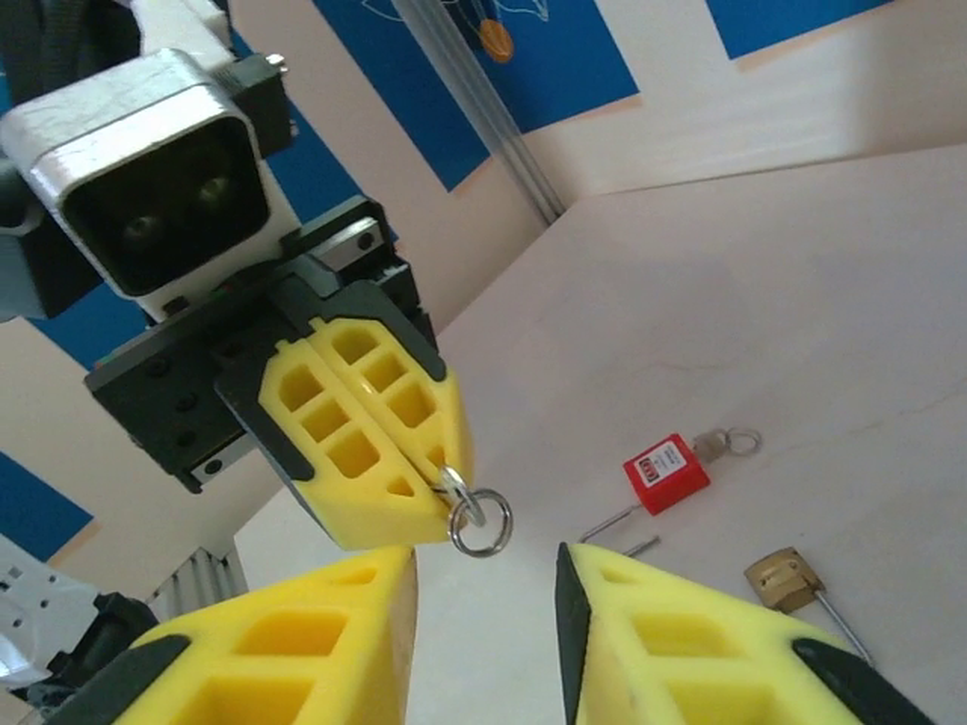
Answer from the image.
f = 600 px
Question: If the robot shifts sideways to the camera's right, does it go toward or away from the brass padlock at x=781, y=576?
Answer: toward

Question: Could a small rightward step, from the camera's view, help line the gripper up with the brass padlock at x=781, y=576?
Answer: yes

